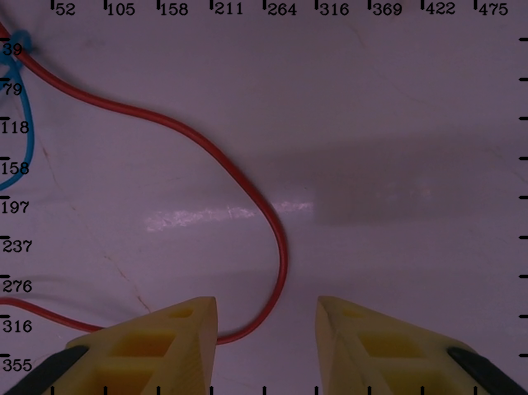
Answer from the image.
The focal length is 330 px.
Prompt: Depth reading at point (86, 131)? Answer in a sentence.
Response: The camera is separated from point (86, 131) by 0.110 m.

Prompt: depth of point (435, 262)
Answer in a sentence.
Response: Point (435, 262) appears at a camera distance of 0.116 m.

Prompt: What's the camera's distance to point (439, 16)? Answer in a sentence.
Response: The depth of point (439, 16) is 0.082 m.

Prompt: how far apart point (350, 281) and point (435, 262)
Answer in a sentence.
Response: The estimated distance from point (435, 262) to point (350, 281) is 0.031 m.

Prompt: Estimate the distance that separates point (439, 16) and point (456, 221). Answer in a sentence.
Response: Between point (439, 16) and point (456, 221), the distance is 0.063 m.

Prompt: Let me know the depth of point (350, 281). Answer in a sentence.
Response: Looking through the camera, point (350, 281) is about 0.125 m away.

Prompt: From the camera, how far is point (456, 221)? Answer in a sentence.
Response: Relative to the camera, point (456, 221) sits at a depth of 0.107 m.

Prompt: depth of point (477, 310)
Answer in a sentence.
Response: The distance from the camera to point (477, 310) is 0.123 m.

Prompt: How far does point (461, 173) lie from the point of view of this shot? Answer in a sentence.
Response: The distance from the camera to point (461, 173) comes out to 0.100 m.

